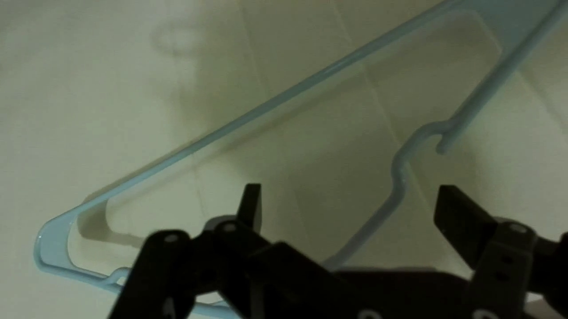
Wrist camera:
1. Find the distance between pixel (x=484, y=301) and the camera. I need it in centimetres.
Depth: 7.2cm.
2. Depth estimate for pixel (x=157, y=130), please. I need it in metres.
Roughly 0.328m from the viewpoint.
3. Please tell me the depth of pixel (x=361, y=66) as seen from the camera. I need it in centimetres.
Pixel (x=361, y=66) sits about 25.2cm away.
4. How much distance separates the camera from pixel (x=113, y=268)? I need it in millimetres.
The depth is 307mm.
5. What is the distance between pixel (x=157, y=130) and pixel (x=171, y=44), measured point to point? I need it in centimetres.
9.8cm
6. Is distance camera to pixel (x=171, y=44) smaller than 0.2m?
No
